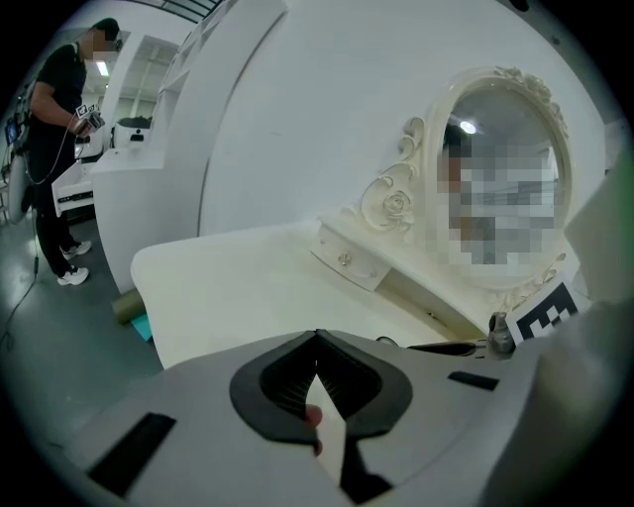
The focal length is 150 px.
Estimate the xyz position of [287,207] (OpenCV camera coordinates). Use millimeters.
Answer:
(-95, -168, 505)

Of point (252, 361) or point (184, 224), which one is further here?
point (184, 224)

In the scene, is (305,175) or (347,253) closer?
(347,253)

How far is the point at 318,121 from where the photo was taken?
374 mm

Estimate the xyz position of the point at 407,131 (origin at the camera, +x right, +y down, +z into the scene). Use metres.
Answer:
(0.225, -0.304, 0.268)

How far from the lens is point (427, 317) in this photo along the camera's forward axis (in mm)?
320

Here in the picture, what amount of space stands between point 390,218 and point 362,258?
0.487ft

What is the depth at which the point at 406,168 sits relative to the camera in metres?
0.295

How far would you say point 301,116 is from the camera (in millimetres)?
393

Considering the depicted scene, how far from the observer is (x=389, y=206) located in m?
0.325

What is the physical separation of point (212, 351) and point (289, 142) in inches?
22.83

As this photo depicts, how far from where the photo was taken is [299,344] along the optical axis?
0.084 metres

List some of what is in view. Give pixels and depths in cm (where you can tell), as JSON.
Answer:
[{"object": "person", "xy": [50, 149]}, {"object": "knob", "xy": [343, 260], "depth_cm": 29.4}]

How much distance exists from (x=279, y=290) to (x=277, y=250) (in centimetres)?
10.8

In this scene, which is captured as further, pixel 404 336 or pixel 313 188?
pixel 313 188

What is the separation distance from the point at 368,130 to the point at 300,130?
0.733ft

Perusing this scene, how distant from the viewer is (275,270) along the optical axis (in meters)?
0.244

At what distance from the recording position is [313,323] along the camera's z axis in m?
0.187
